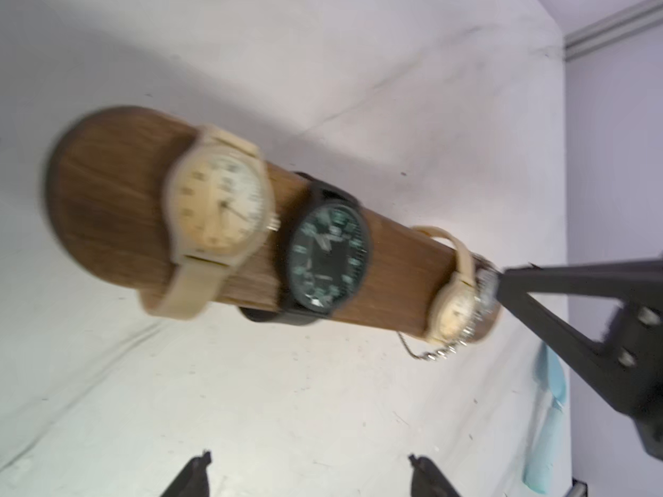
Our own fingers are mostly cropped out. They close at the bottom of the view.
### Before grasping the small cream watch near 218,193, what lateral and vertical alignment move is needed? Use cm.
left by 2.8 cm, then up by 6.1 cm

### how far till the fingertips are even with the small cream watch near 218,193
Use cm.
approximately 4.1 cm

